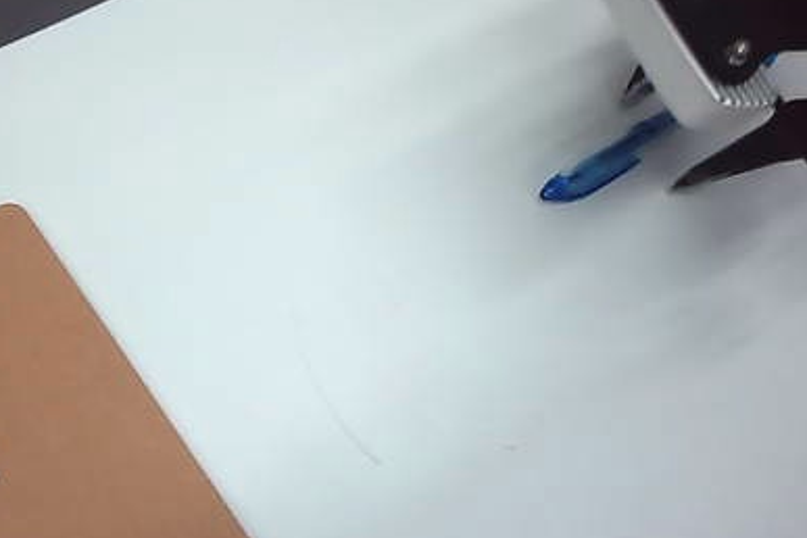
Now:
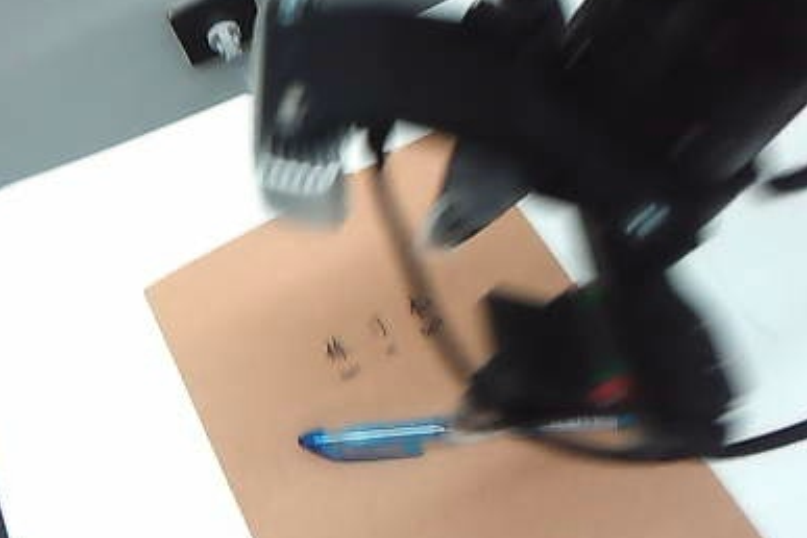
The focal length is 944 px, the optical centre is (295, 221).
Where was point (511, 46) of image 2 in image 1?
moved
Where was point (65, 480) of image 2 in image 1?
out of view
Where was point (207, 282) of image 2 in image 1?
out of view
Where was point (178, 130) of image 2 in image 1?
out of view
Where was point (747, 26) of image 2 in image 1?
moved
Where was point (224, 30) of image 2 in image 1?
out of view
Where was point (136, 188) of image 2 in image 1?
out of view
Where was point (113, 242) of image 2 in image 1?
out of view
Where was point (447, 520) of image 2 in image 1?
out of view
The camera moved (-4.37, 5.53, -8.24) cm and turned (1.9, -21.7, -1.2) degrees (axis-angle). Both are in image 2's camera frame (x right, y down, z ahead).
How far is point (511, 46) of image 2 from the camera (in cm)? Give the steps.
Same point in image 1: it moved, so can't triangulate
Depth by eye ~ 24.8 cm
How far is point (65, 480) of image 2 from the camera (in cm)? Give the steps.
Same point in image 1: out of view, so can't triangulate
Depth by eye ~ 44.2 cm
